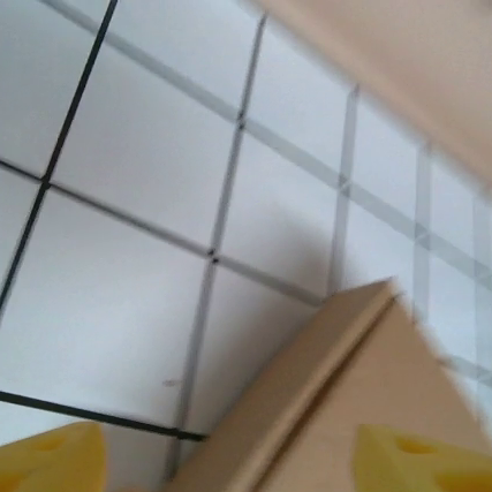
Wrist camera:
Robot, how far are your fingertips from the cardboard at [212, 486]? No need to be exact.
11 cm
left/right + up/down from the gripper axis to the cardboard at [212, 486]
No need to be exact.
1 cm left / 9 cm down
